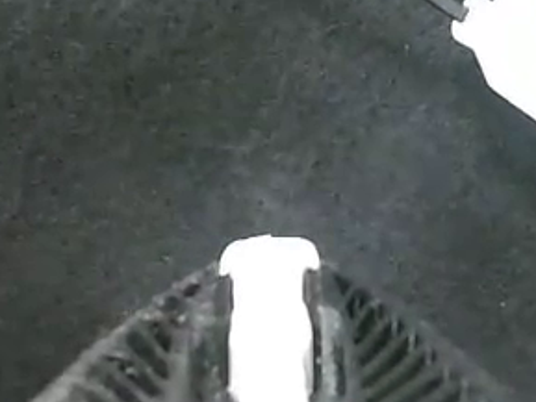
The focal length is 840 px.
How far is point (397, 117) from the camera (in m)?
0.192
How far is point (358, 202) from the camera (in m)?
0.193
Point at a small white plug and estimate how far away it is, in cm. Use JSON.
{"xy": [271, 367], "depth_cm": 11.9}
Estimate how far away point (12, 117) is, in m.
0.186
